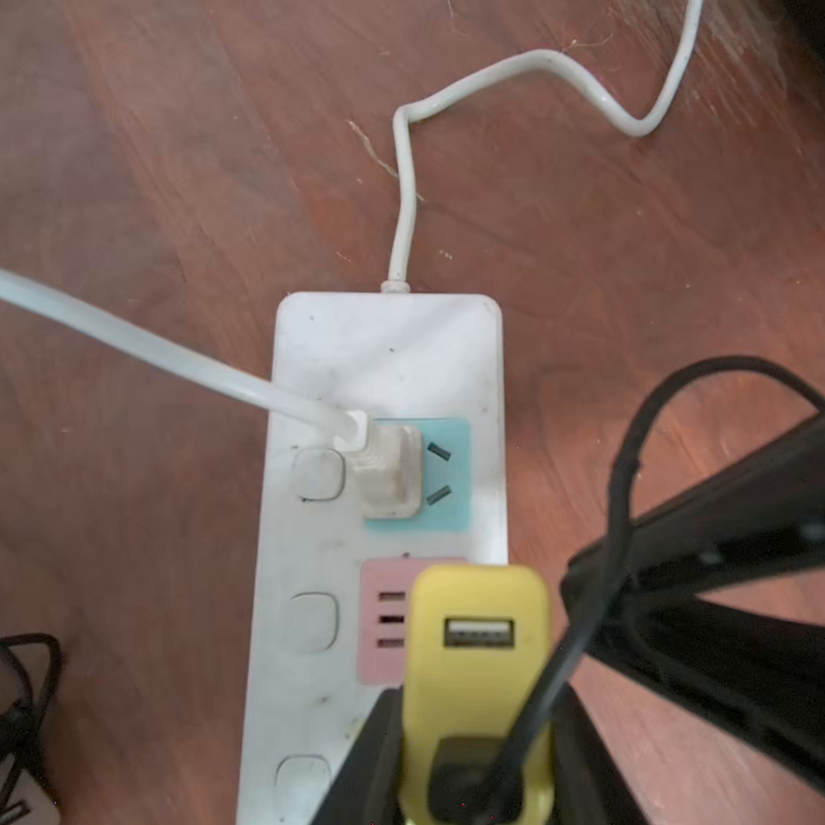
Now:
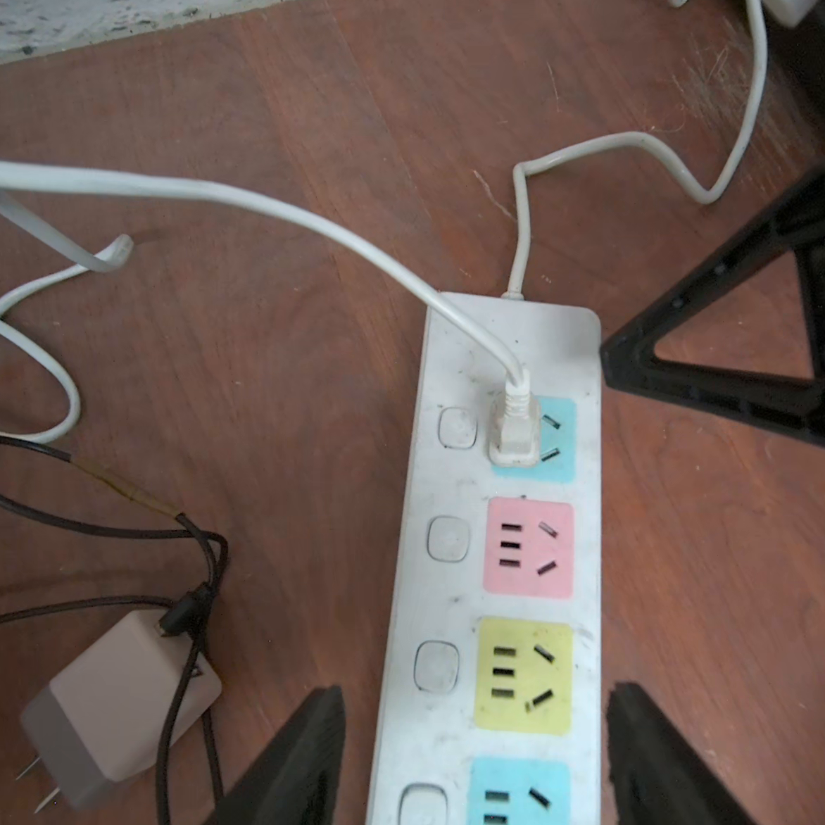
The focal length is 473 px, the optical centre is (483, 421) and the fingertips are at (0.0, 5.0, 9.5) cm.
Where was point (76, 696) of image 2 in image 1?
out of view
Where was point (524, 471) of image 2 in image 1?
[405, 522]
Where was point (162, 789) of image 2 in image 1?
out of view
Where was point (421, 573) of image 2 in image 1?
[279, 670]
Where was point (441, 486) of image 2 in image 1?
[300, 554]
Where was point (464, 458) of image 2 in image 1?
[329, 513]
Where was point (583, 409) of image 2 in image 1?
[479, 431]
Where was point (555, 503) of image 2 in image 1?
[447, 558]
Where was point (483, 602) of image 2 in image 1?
[357, 698]
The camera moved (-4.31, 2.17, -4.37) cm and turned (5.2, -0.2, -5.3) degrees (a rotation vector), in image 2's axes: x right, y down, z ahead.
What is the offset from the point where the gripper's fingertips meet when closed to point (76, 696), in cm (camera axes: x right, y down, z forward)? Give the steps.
Same point in image 1: out of view, so can't triangulate
Depth by eye ~ 15.9 cm
Right of the camera ~ -13.8 cm
Down from the camera ~ 8.7 cm
Offset = (right, down, depth) - fingertips = (-13.8, 8.7, 15.9) - (0.0, 5.0, 9.5) = (-13.8, 3.7, 6.4) cm
If I closed now, would that point be between the fingertips? no
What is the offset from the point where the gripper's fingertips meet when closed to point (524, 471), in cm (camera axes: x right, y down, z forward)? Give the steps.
Same point in image 1: (405, 522)
Lens distortion: small
Without the rotation = (405, 522) rotated by (-5.2, 0.2, 5.3) degrees = (394, 560)
Parallax in x = 394 - 524 = -130 px
Pixels from centre = 394 - 483 = -89 px
Depth = (focal length * move right - pixels from centre * move ahead) / parallax = (473 * (-4.31) - (-89) * (-4.37)) / (-130) = (-2038.63 - 388.93) / (-130) = -2427.56 / (-130) = 18.7 cm
Right of the camera = (x - centre x) * depth / focal length = (524 - 483) * 18.7 / 473 = 1.6 cm
Down from the camera = (y - centre y) * depth / focal length = (471 - 421) * 18.7 / 473 = 2.0 cm
Offset = (right, down, depth) - fingertips = (1.6, 2.0, 18.7) - (0.0, 5.0, 9.5) = (1.6, -3.0, 9.2) cm
If I closed now, would that point be between the fingertips? no
